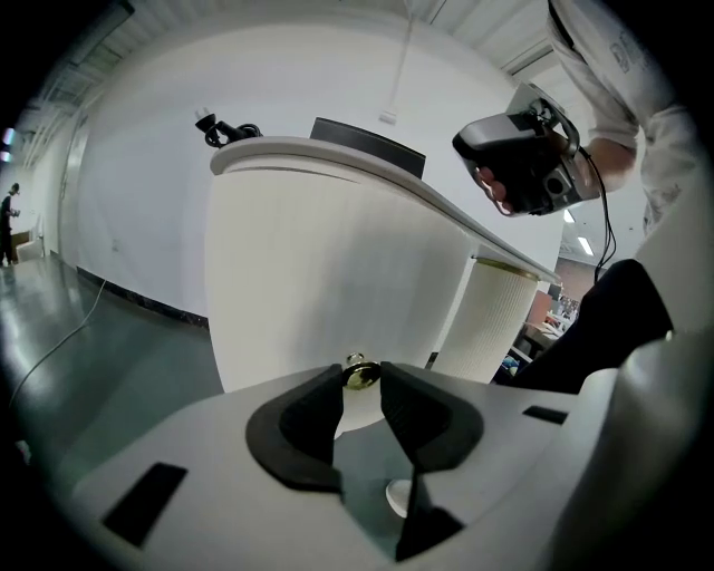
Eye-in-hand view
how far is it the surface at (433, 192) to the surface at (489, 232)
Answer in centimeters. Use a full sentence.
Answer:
The real-world distance between the surface at (433, 192) and the surface at (489, 232) is approximately 19.7 centimeters.
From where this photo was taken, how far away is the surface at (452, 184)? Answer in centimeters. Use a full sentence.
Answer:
The range from the camera to the surface at (452, 184) is 77.0 centimeters.
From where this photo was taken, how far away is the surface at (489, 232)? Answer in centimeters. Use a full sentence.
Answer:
The z-distance from the camera to the surface at (489, 232) is 28.9 centimeters.
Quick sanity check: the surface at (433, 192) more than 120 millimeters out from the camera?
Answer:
yes
